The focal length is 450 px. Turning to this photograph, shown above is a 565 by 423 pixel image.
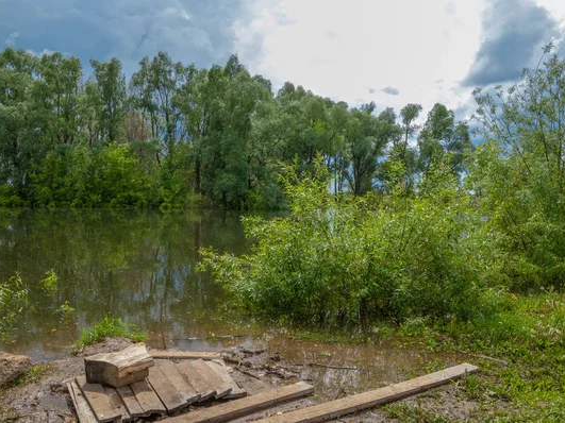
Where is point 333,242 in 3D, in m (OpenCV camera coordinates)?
(0.89, 0.55, 7.91)

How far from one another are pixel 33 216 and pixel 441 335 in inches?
1149

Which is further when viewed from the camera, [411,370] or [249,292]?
[249,292]

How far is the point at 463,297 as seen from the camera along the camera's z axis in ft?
24.3

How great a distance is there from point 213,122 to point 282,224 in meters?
32.5

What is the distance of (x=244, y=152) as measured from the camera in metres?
39.5

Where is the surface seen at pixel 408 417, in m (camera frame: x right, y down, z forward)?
(1.24, 2.03, 4.45)

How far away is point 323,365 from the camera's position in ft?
20.1

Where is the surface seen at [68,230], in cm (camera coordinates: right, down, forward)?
(-1047, 91, 2213)

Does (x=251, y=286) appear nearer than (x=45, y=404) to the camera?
No

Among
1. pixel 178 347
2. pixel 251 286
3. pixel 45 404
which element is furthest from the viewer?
pixel 251 286

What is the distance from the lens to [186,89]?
45.5m

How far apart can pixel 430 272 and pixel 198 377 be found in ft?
14.5

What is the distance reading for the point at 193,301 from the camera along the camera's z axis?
10006 millimetres

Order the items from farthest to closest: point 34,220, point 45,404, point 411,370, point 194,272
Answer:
1. point 34,220
2. point 194,272
3. point 411,370
4. point 45,404

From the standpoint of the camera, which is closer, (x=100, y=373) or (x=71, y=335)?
(x=100, y=373)

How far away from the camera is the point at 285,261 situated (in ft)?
26.8

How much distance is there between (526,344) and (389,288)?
2.26 m

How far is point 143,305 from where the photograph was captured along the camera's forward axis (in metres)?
9.56

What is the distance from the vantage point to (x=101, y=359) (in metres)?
4.80

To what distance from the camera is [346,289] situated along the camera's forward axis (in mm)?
8025

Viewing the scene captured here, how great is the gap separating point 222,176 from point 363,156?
1770 centimetres

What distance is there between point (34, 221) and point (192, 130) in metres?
20.7
